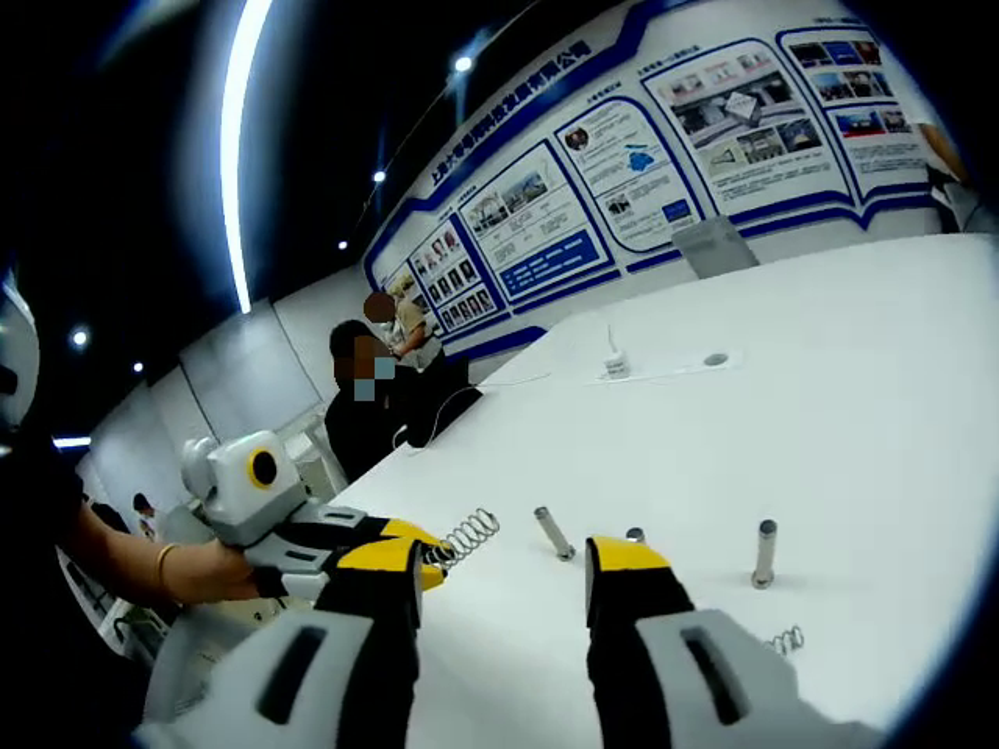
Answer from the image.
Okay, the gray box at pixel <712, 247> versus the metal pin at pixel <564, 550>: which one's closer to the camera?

The metal pin.

